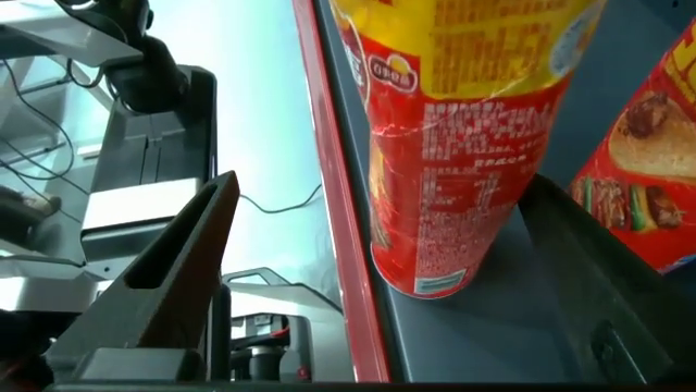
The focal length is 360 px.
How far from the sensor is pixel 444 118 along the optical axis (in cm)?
8.7

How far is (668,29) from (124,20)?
0.525 metres

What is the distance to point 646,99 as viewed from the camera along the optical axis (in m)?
0.154

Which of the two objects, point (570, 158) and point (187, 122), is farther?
point (187, 122)

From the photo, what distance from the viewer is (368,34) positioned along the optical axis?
0.254 ft

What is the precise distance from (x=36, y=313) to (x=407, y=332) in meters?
0.358

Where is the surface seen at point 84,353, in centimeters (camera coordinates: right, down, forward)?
(-4.7, 2.8, 6.4)

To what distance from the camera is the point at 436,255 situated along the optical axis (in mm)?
146

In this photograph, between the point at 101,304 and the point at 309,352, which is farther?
the point at 309,352

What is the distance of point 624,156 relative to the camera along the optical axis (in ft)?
0.535

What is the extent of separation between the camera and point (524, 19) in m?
0.068

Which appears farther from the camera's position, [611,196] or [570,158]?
[570,158]

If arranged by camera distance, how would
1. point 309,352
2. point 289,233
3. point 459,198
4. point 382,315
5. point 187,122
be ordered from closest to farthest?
point 459,198, point 382,315, point 187,122, point 309,352, point 289,233

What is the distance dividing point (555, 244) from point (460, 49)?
0.061 meters

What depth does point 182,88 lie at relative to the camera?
0.486 metres

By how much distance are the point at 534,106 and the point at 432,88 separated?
26 millimetres

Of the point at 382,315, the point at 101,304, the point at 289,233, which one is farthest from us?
the point at 289,233

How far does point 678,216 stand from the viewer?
14.1cm

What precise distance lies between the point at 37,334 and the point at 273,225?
0.957 m

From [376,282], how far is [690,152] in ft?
0.537

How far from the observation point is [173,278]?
0.080 m

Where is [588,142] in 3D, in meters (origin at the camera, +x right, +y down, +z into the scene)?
(0.175, -0.039, 0.254)

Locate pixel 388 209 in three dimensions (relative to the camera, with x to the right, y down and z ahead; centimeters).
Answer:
(1.5, 0.5, 12.7)
